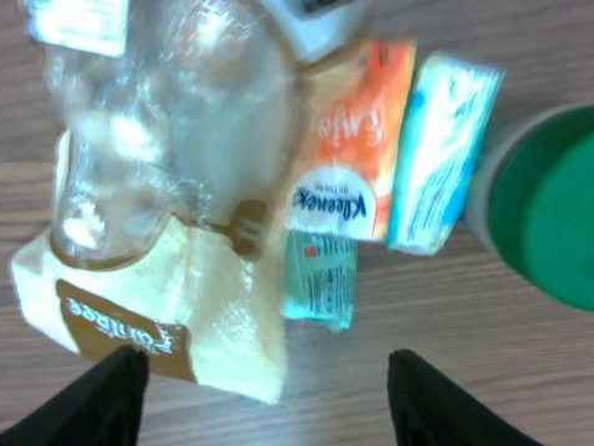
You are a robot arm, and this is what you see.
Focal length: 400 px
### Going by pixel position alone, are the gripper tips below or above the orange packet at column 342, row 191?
below

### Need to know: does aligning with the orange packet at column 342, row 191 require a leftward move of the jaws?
no

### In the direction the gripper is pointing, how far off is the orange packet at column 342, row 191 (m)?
0.075 metres

